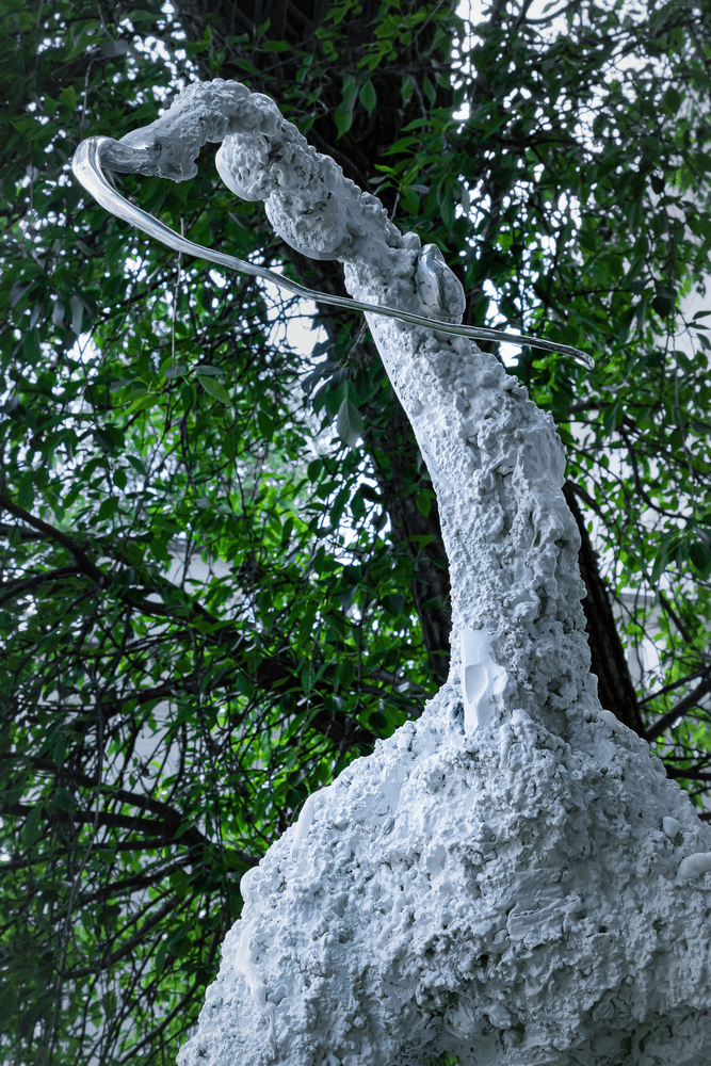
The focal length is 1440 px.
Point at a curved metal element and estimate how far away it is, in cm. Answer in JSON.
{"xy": [178, 243], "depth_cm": 194.3}
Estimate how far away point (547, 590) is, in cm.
213.8
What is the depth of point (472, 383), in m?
2.248
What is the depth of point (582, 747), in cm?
209.1
